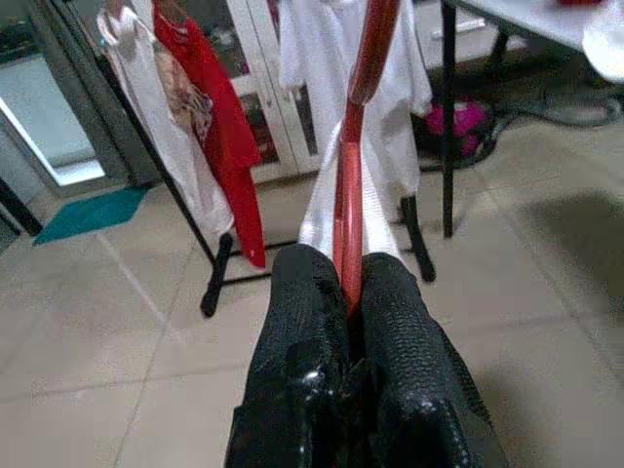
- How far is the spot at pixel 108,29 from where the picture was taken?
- 84.5 cm, roughly.
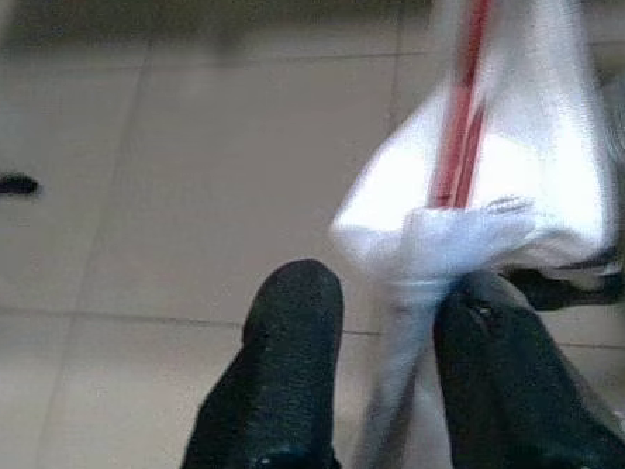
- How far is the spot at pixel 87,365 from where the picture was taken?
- 99.5 cm, roughly.
